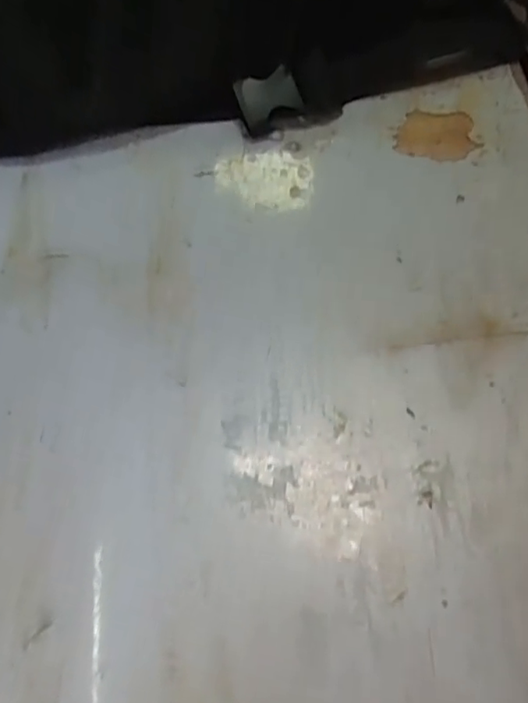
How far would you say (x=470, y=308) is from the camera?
0.266 m

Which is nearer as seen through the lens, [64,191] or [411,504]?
[411,504]

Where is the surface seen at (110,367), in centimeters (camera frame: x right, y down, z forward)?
(-6.7, 0.7, 25.9)

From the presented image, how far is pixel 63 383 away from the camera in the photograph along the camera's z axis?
255 mm

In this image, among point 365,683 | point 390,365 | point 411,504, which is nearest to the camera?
point 365,683

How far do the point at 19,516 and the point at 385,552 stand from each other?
0.139 m

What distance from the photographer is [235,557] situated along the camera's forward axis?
21.7cm

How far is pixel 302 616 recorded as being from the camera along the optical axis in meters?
0.207

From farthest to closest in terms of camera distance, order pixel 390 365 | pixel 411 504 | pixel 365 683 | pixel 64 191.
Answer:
pixel 64 191, pixel 390 365, pixel 411 504, pixel 365 683

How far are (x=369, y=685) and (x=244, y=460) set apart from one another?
0.089 m

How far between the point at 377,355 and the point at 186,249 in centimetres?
10.4

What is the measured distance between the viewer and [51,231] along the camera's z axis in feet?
0.968

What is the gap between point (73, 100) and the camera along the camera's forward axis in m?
0.317

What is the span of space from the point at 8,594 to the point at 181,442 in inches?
3.31

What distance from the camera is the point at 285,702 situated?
0.640 feet

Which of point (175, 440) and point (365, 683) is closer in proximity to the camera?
point (365, 683)

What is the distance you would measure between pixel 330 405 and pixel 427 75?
21.1cm

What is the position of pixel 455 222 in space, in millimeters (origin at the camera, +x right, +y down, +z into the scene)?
(91, -62, 292)

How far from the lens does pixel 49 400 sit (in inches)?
9.87

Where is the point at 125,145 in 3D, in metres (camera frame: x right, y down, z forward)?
(-0.075, -0.112, 0.324)

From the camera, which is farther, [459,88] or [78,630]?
[459,88]

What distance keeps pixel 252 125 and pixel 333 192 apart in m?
0.063

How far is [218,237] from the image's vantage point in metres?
0.291
